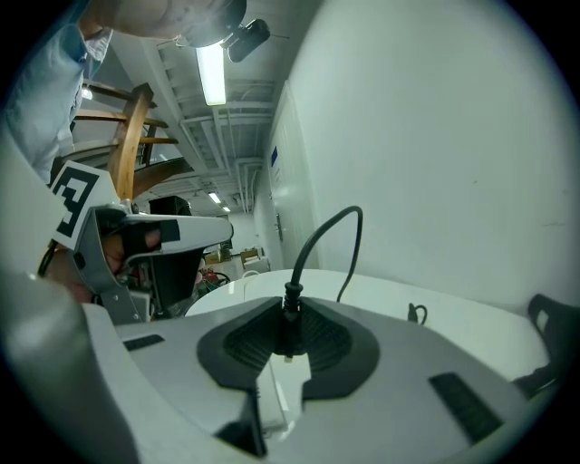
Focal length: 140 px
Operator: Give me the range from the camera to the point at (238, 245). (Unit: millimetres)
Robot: I'd estimate 3581 mm.
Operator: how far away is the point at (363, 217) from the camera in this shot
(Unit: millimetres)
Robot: That's 423 mm.
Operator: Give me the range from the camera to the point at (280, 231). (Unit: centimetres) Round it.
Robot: Close to 150 cm.
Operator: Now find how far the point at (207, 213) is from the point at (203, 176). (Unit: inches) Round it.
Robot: 55 in or so.
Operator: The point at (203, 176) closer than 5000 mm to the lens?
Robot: Yep
